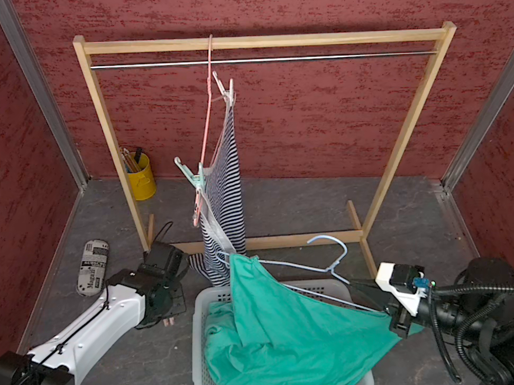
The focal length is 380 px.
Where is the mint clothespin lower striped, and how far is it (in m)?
(198, 180), 0.607 m
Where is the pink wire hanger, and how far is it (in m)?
(196, 210), 0.592 m
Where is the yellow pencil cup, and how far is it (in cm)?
(143, 188), 113.3 cm
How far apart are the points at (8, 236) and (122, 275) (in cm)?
44.0
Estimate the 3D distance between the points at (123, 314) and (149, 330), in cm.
38.6
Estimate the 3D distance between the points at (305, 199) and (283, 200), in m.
0.070
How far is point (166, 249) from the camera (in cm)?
70.2
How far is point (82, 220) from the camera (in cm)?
113.3
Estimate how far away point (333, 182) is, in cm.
123.1
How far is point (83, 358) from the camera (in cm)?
47.3
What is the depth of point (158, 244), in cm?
70.6
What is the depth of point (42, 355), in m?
0.453
